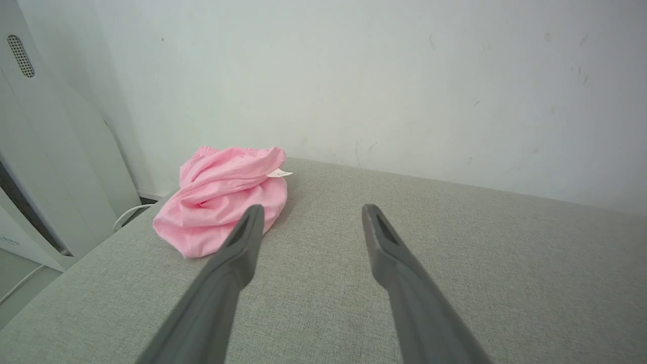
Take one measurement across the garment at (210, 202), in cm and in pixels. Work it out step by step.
Actual size ≈ 13.8 cm
Endpoints: (166, 202), (285, 202)
Size in the image = 285 − 166 = 119 px
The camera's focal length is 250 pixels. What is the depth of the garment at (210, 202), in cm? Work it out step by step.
Distance from the camera = focal length × actual size / size in the image = 250 × 13.8 / 119 = 29.0 cm
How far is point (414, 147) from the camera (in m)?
0.602
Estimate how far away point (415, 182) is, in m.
0.444
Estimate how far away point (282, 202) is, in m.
0.326
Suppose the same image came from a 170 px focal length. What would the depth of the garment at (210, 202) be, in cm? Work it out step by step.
Distance from the camera = focal length × actual size / size in the image = 170 × 13.8 / 119 = 19.7 cm
